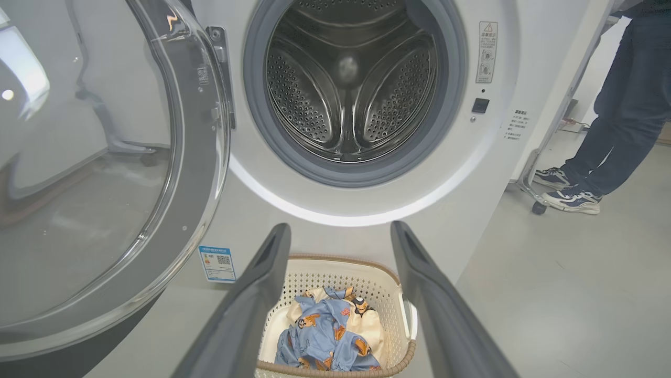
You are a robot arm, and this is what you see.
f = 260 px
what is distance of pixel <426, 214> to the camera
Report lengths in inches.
19.3 in.
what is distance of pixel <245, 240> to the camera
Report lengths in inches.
20.7 in.
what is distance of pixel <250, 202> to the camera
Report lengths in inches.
18.9 in.
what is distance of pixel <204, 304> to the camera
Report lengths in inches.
22.2 in.
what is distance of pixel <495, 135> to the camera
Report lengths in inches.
16.4 in.
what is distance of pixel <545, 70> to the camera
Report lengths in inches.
14.3 in.
